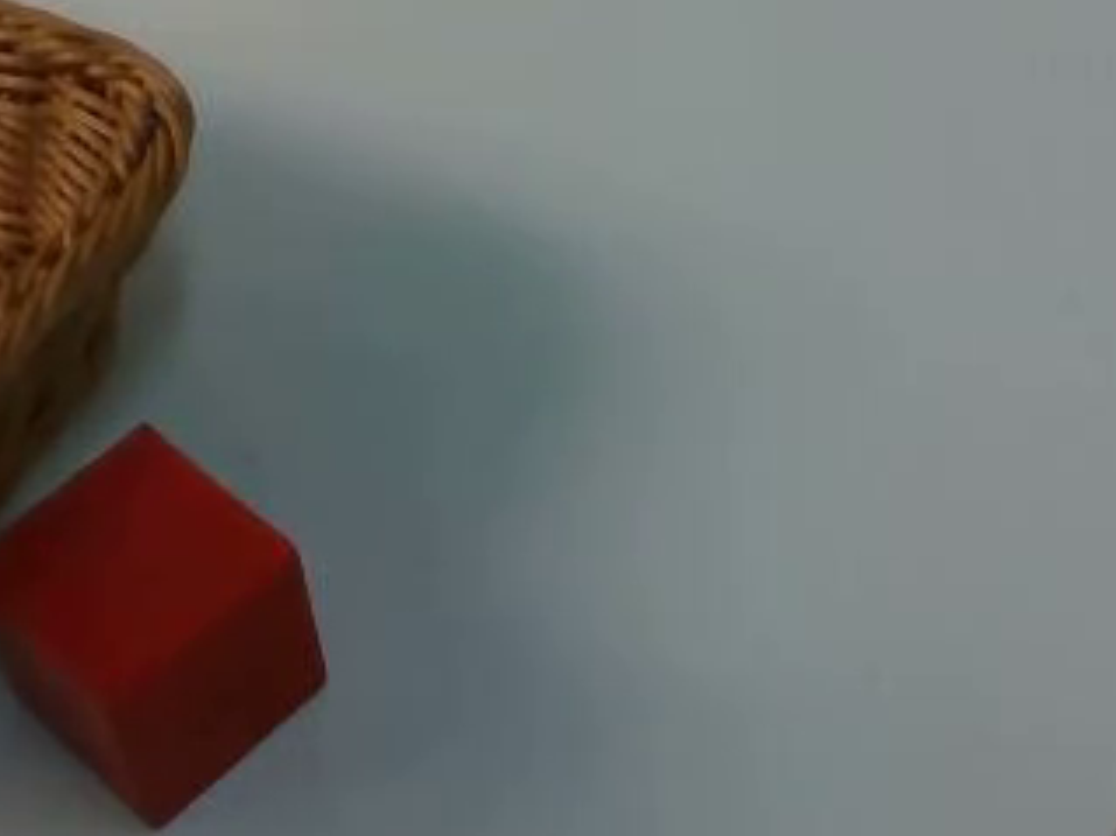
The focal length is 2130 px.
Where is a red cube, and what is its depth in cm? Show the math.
Location: (141, 592)
Opposite edges: (47, 498), (260, 735)
Size in the image = sqrt((260 - 47)^2 + (735 - 498)^2) = 319 px
True size: about 6.6 cm
Distance from the camera = focal length * true size / size in the image = 2130 * 6.6 / 319 = 44.1 cm
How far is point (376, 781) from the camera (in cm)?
44.1
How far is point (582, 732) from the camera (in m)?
0.445
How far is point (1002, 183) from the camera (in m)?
0.537
